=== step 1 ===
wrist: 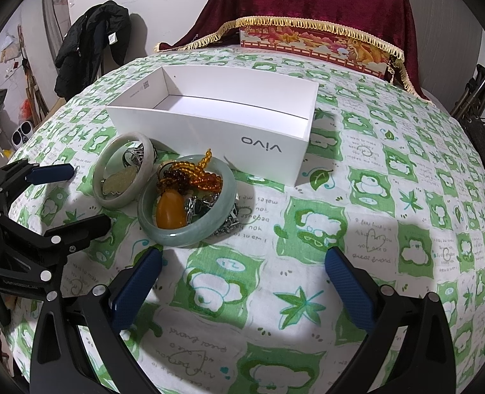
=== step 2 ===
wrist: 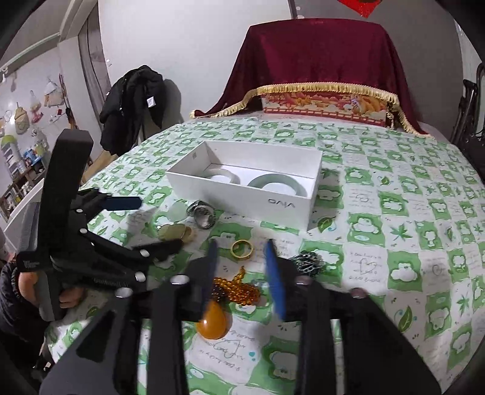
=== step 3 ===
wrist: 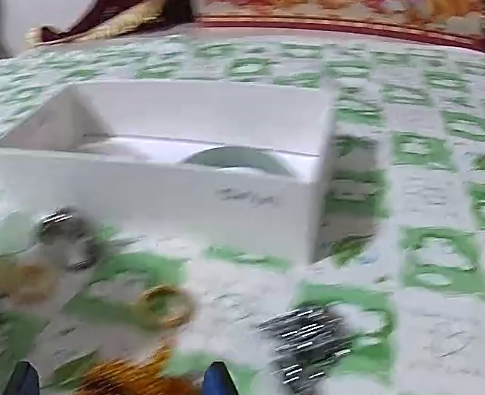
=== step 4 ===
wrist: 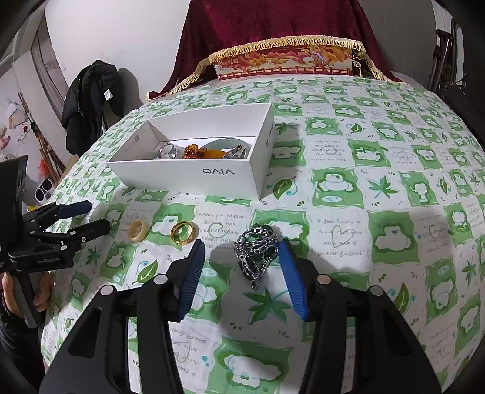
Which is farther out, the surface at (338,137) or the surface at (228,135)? the surface at (228,135)
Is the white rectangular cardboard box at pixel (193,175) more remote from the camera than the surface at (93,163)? nope
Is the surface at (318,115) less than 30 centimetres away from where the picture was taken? yep
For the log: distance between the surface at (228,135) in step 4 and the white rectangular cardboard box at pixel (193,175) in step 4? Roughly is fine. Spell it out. nine centimetres
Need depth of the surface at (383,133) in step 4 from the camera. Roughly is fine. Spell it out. seventeen centimetres
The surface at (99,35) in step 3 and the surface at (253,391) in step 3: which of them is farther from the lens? the surface at (99,35) in step 3
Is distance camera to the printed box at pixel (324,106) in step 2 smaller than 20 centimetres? nope
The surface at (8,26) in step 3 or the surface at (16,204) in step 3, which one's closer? the surface at (16,204) in step 3
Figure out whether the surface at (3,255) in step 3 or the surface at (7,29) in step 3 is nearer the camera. the surface at (3,255) in step 3
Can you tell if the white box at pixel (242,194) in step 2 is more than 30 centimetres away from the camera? nope
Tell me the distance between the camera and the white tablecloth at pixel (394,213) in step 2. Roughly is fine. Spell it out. seventeen centimetres
